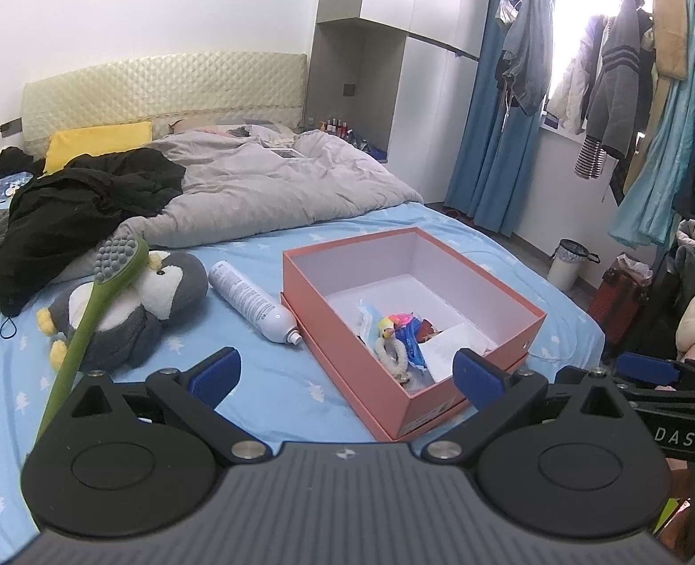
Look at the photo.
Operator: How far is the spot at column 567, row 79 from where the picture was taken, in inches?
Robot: 44.1 in
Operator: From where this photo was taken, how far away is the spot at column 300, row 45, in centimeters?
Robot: 174.1 cm
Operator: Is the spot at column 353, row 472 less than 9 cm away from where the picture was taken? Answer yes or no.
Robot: yes
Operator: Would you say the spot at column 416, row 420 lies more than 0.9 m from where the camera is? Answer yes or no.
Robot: no
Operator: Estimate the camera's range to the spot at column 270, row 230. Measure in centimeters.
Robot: 81.2 cm
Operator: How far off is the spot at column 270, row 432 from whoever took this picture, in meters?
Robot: 0.393 m
